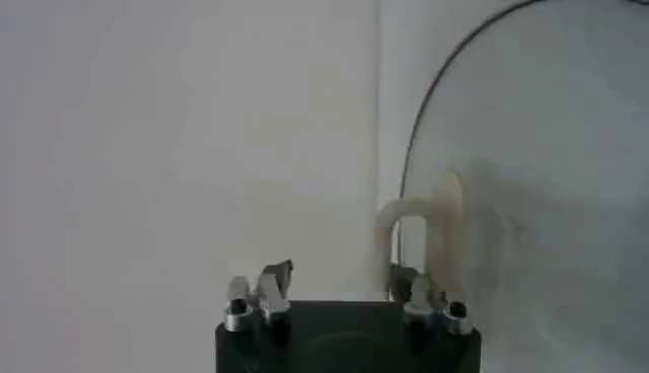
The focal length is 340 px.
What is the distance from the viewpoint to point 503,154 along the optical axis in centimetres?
17.5

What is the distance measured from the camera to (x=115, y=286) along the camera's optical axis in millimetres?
439

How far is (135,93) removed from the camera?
1.344ft

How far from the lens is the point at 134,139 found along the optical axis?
0.42 m

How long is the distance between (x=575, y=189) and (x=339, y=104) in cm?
32.4

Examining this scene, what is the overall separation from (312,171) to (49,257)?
1.178ft

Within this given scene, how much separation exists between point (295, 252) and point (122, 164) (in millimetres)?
248

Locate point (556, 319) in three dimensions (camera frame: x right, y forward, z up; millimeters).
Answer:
(101, 143, -57)

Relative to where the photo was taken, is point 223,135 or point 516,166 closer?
point 516,166

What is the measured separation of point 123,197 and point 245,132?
0.584 ft

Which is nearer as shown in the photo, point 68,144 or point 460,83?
point 460,83

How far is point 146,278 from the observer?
17.34 inches

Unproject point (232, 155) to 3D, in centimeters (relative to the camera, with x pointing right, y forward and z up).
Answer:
(-11.4, 42.7, 4.0)

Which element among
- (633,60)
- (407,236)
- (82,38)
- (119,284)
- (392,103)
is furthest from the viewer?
(119,284)

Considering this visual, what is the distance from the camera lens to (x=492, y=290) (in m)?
0.19

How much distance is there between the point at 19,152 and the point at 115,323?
24.8 cm

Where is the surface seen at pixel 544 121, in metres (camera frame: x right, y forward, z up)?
(0.097, 0.145, 0.029)

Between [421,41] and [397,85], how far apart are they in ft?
0.23

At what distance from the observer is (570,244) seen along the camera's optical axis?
0.442 feet

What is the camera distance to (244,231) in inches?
17.36

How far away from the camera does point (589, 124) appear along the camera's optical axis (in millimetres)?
124

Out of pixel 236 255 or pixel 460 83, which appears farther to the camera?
pixel 236 255

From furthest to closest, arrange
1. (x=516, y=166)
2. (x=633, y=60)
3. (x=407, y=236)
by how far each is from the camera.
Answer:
1. (x=407, y=236)
2. (x=516, y=166)
3. (x=633, y=60)
